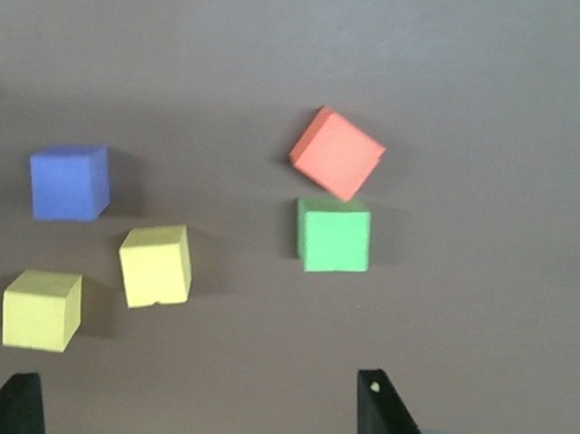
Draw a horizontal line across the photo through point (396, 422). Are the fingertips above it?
Yes.
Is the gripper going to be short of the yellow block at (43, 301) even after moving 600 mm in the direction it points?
No
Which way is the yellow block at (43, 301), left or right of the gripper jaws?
My answer: left.
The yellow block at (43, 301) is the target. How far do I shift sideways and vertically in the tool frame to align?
Move 178 mm to the left and 102 mm down.
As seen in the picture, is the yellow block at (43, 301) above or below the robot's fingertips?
The yellow block at (43, 301) appears above the robot's fingertips in the picture.
